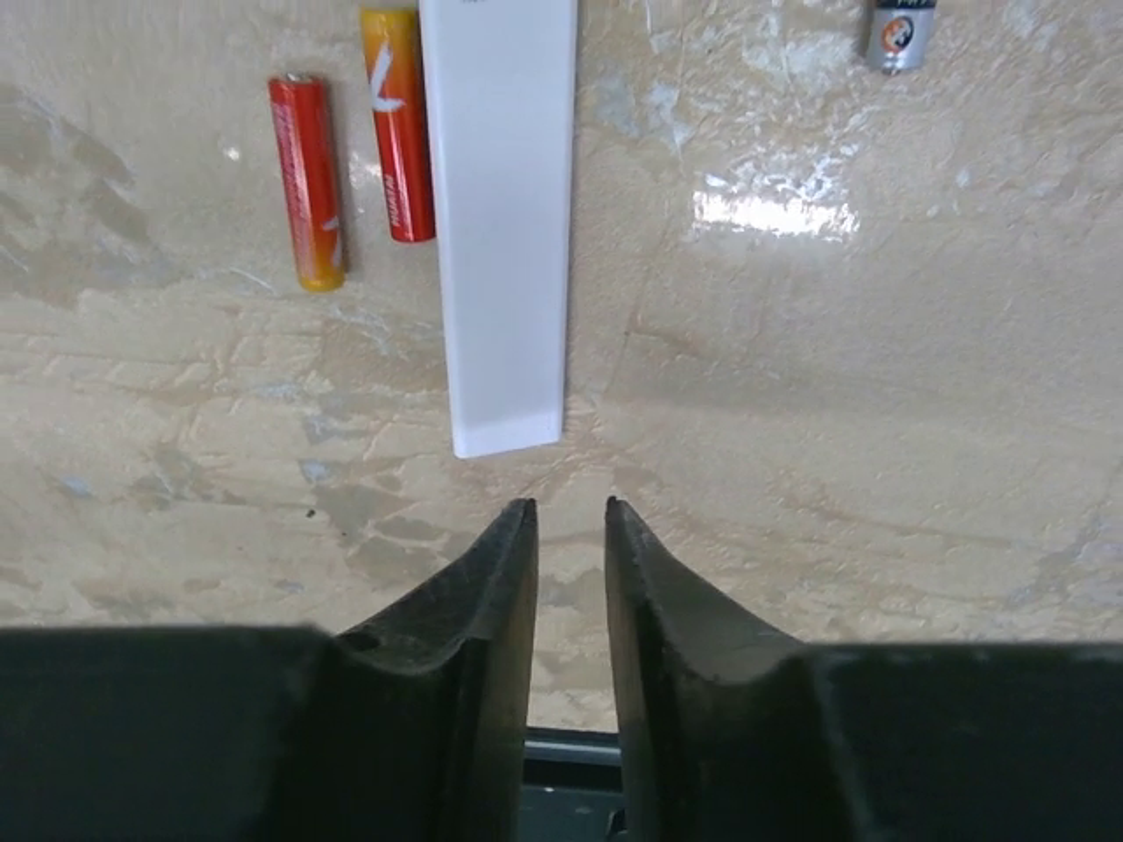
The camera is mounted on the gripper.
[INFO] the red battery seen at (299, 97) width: 0.4 inches
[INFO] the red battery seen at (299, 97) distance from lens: 5.1 inches
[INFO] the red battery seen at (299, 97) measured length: 1.7 inches
